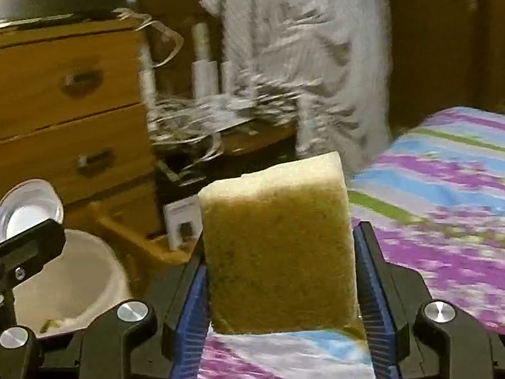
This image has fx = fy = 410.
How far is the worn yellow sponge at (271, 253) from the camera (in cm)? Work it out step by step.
Real span ≈ 3.8 cm
Edge pixels: (205, 261), (353, 244)
Apparent span = √((353 − 205)² + (261 − 244)²) = 149 px
Depth = focal length × real span / apparent span = 410 × 3.8 / 149 = 10.5 cm
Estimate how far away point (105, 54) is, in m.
0.87
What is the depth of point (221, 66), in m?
1.52
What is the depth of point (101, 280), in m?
0.48
